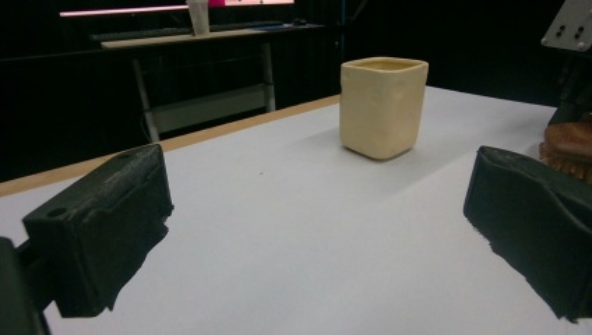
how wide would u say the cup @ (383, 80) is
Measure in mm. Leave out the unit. 98
